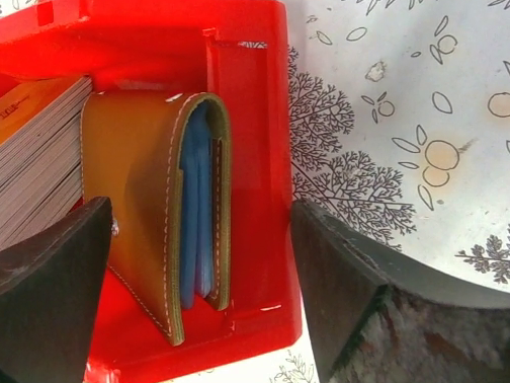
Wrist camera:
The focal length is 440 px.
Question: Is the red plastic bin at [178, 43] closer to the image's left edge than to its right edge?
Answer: yes

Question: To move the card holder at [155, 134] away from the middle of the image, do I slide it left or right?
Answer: left

